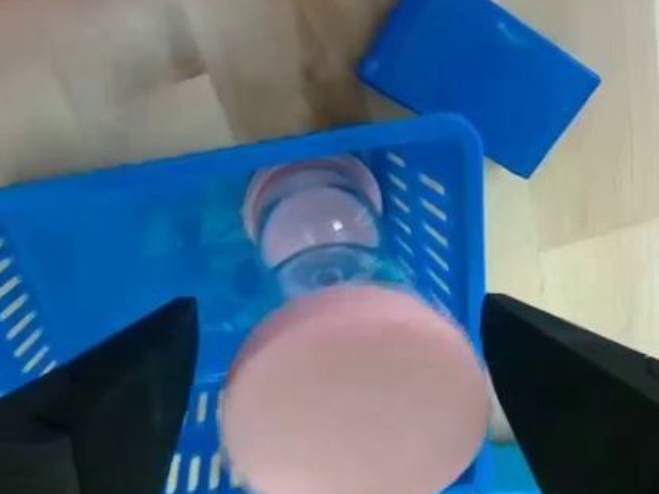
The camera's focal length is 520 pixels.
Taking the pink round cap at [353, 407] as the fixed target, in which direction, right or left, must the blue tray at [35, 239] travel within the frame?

Right

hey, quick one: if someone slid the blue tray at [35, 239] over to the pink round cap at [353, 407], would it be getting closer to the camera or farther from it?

Closer

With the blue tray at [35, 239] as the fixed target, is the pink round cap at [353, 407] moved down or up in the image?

Up

